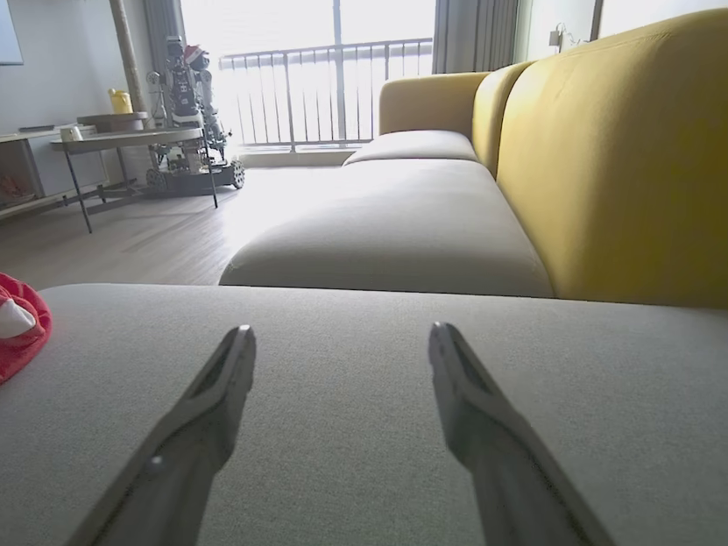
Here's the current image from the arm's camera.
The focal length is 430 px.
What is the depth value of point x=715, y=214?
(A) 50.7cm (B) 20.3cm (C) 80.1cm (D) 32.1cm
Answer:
A
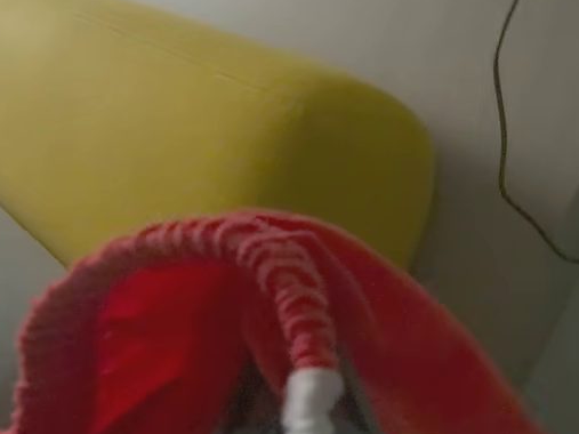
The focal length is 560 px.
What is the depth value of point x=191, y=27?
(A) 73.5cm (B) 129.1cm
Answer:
A
